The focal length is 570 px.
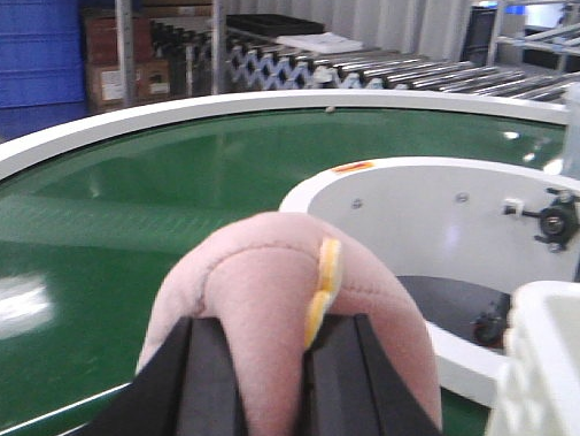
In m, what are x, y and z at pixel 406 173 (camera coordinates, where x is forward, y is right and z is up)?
(1.016, 0.206, 0.080)

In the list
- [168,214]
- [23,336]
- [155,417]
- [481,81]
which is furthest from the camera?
[481,81]

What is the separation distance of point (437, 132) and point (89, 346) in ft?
3.229

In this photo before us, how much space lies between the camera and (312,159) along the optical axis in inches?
44.74

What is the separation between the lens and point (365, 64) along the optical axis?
7.474 feet

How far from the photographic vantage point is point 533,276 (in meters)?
1.021

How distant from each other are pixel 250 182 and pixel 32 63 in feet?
6.858

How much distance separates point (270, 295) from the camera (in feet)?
0.369

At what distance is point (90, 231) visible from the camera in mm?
812

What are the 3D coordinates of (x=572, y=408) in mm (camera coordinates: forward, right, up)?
(222, 107, -73)

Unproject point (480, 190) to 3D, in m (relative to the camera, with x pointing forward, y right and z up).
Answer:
(1.028, 0.340, 0.049)

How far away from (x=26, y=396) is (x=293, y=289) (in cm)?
49.2

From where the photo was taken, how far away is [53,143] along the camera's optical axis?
41.86 inches

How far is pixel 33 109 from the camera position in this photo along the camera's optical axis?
2.702m

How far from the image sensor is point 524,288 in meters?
0.302

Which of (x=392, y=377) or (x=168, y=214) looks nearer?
(x=392, y=377)

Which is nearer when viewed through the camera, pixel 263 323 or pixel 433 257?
pixel 263 323

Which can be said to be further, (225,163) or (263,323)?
(225,163)

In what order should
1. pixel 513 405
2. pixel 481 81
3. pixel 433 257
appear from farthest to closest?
1. pixel 481 81
2. pixel 433 257
3. pixel 513 405

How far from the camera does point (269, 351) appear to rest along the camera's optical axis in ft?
0.339

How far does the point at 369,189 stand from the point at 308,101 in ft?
1.862

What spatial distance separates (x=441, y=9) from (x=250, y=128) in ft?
5.338

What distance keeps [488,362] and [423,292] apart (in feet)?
1.776
